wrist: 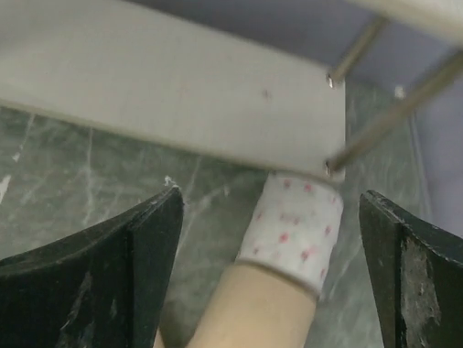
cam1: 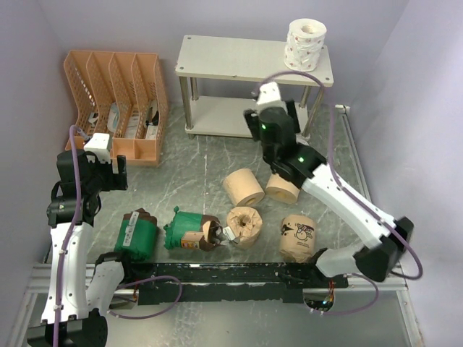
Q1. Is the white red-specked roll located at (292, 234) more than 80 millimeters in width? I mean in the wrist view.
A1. yes

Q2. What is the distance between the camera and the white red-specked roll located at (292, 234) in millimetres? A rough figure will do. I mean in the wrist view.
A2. 418 millimeters from the camera.

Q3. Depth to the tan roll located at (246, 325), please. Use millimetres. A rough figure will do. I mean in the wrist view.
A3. Depth: 345 millimeters.

